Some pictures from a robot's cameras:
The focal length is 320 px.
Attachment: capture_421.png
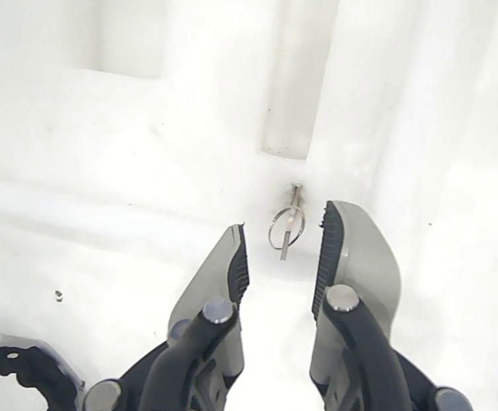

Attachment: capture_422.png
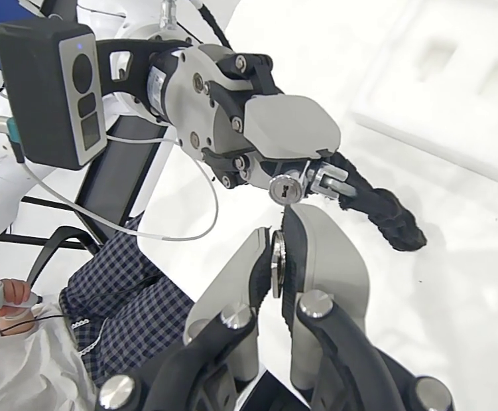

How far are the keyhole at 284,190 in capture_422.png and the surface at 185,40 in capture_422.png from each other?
about 17.6 cm
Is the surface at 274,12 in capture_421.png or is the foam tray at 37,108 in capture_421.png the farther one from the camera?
the foam tray at 37,108 in capture_421.png
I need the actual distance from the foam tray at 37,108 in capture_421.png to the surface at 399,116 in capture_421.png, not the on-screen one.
about 19.4 cm
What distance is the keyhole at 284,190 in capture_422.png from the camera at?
about 16.9 cm
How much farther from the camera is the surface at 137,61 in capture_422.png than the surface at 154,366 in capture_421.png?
16.9 cm
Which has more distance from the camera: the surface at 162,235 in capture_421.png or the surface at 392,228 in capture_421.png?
the surface at 162,235 in capture_421.png
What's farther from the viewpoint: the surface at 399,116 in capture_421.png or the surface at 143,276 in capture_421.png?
the surface at 143,276 in capture_421.png
